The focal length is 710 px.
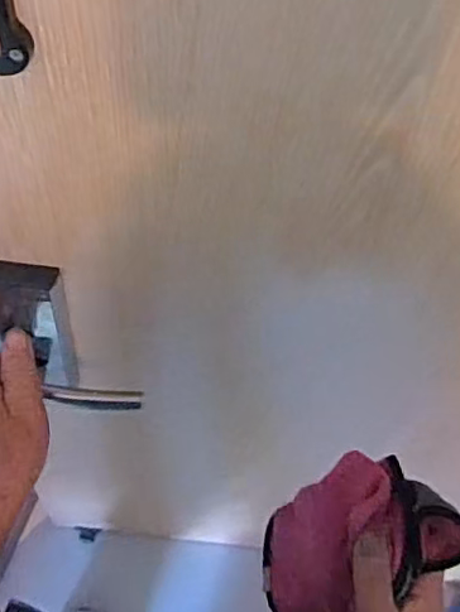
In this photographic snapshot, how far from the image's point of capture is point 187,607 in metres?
1.35

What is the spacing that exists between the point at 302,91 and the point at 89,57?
10.7cm

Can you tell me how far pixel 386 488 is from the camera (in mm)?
546

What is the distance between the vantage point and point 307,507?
58.9cm

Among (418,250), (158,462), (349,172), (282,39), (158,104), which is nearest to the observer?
(282,39)

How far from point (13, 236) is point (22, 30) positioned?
0.653 feet

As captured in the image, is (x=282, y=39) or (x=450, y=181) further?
(x=450, y=181)

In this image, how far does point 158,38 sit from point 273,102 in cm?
6.9

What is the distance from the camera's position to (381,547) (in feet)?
1.76

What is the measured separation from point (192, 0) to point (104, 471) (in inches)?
47.20

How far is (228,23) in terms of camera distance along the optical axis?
0.32 metres

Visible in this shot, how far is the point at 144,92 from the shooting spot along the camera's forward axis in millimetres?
358

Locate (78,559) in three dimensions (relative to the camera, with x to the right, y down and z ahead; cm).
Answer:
(-29.1, 48.6, 140.8)

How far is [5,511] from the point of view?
19.46 inches

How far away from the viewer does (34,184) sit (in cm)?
44.0

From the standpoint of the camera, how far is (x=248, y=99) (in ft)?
1.17

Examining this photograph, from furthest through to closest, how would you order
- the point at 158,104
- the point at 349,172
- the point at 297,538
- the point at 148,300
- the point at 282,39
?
the point at 148,300
the point at 297,538
the point at 349,172
the point at 158,104
the point at 282,39

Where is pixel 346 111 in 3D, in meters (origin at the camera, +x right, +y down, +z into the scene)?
(0.061, -0.101, 0.361)

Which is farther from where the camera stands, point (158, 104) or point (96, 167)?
point (96, 167)

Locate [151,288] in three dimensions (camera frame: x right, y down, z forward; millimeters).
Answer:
(-136, -31, 1222)

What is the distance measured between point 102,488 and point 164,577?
0.20m

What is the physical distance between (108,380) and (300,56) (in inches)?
39.55

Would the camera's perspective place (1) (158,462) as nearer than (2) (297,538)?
No
